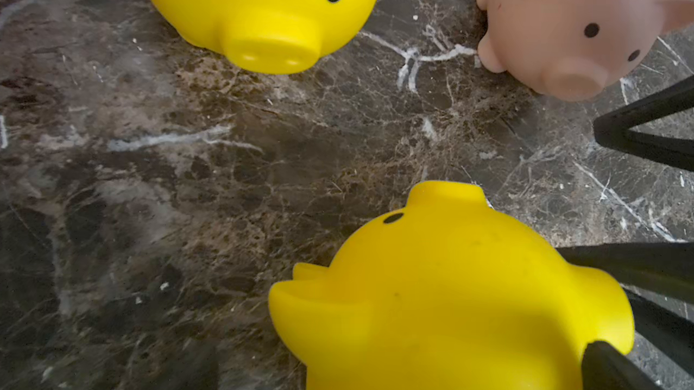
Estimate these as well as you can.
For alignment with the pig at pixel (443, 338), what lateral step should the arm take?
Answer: It's 1.1 cm to the right.
